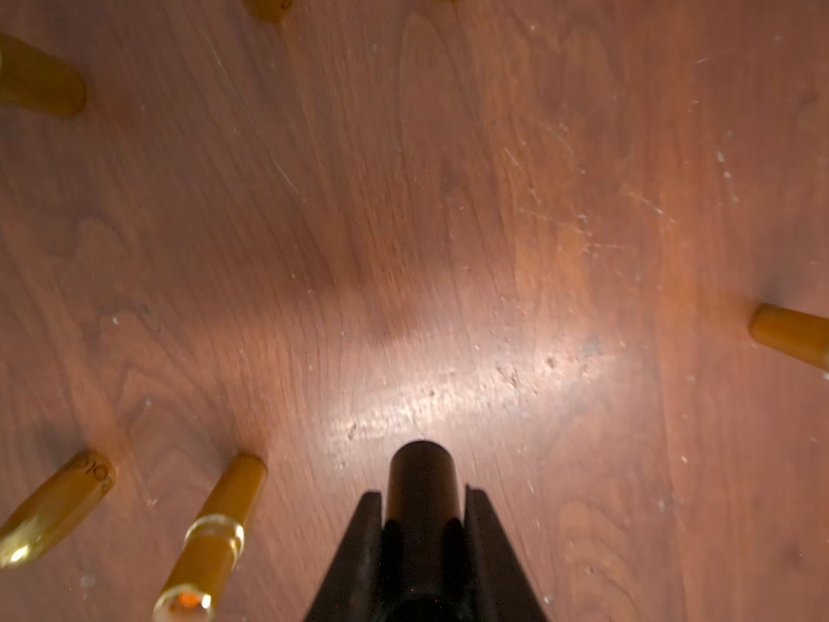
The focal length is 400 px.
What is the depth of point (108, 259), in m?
0.15
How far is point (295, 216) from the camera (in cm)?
15.5
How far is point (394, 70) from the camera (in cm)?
14.9
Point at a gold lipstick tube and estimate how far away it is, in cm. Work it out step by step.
Location: (188, 598)
Edge pixels: (187, 531), (240, 554)
Apparent size = √((240 - 187)² + (554 - 531)²) = 58 px
Real size ≈ 1.9 cm
Distance from the camera = focal length × real size / apparent size = 400 × 1.9 / 58 = 13.1 cm
